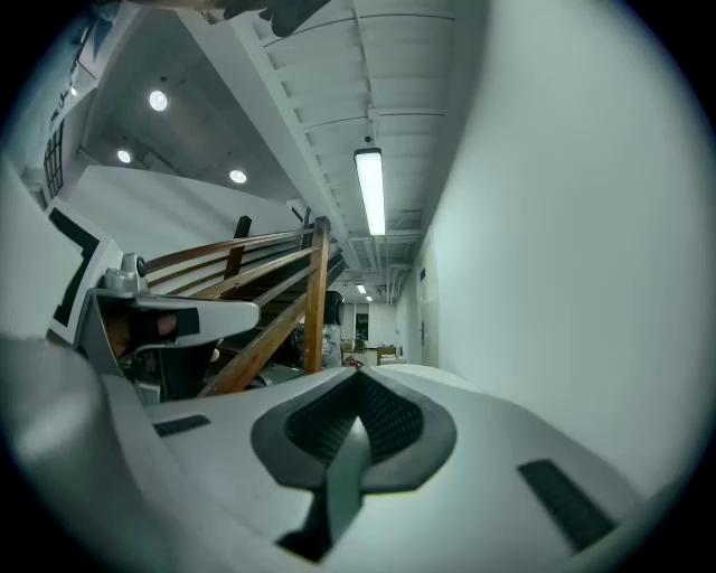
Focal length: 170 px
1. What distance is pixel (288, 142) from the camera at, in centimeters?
93.7 cm.
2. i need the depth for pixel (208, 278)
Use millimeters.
1662 mm.
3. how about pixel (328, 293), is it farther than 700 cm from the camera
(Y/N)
N.
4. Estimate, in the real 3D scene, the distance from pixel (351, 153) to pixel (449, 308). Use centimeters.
152.7 cm.
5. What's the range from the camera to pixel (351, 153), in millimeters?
1256 mm.
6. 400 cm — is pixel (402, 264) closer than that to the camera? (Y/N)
Y.
